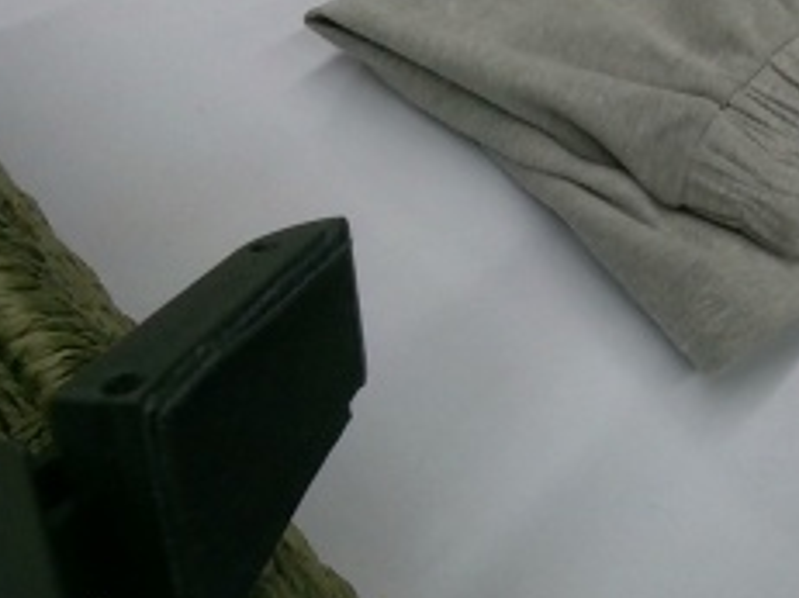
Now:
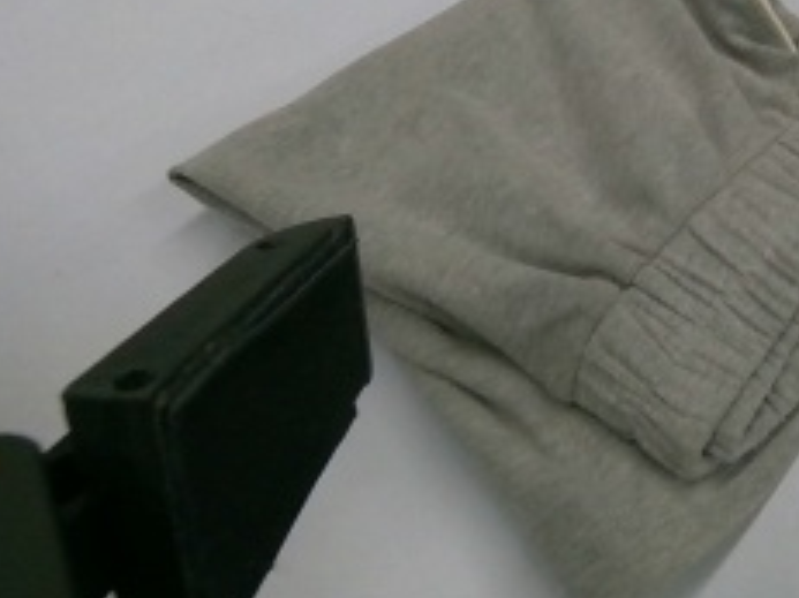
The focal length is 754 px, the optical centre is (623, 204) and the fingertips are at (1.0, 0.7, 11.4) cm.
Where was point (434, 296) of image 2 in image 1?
[563, 105]
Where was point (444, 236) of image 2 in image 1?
[561, 66]
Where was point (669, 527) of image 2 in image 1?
[783, 283]
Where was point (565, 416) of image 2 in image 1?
[676, 215]
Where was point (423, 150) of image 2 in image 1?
[524, 11]
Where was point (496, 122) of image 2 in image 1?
out of view
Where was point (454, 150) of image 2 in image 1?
[555, 7]
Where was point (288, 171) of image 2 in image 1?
[410, 19]
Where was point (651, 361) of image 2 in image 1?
[755, 156]
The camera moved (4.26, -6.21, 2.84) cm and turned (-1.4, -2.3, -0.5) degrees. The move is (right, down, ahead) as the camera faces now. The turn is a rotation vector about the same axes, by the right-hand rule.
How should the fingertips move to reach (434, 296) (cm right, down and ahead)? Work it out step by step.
Match in image 1: (563, 105)
Lens distortion: small
Without the rotation = (563, 105) rotated by (1.4, 2.3, 0.5) degrees = (594, 86)
Disparity in y = 86 − 296 = -210 px
Pixels from centre = 86 − 204 = -118 px
Depth = (focal length × move down − pixels from centre × move ahead) / disparity = (754 × (-6.21) − (-118) × 2.84) / (-210) = (-4682.34 − (-335.12)) / (-210) = -4347.22 / (-210) = 20.7 cm
Right of the camera = (x − centre x) × depth / focal length = (434 − 623) × 20.7 / 754 = -5.2 cm
Down from the camera = (y − centre y) × depth / focal length = (296 − 204) × 20.7 / 754 = 2.5 cm
From the fingertips = (right, down, depth) − fingertips = (-5.2, 2.5, 20.7) − (1.0, 0.7, 11.4) = (-6.2, 1.8, 9.3) cm
Between the fingers? no
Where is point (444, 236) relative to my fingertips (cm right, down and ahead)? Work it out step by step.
Match in image 1: (561, 66)
Lens distortion: small
Without the rotation = (561, 66) rotated by (1.4, 2.3, 0.5) degrees = (592, 47)
Disparity in y = 47 − 236 = -189 px
Pixels from centre = 47 − 204 = -157 px
Depth = (focal length × move down − pixels from centre × move ahead) / disparity = (754 × (-6.21) − (-157) × 2.84) / (-189) = (-4682.34 − (-445.88)) / (-189) = -4236.46 / (-189) = 22.4 cm
Right of the camera = (x − centre x) × depth / focal length = (444 − 623) × 22.4 / 754 = -5.3 cm
Down from the camera = (y − centre y) × depth / focal length = (236 − 204) × 22.4 / 754 = 1.0 cm
From the fingertips = (right, down, depth) − fingertips = (-5.3, 1.0, 22.4) − (1.0, 0.7, 11.4) = (-6.3, 0.3, 11.0) cm
Between the fingers? no
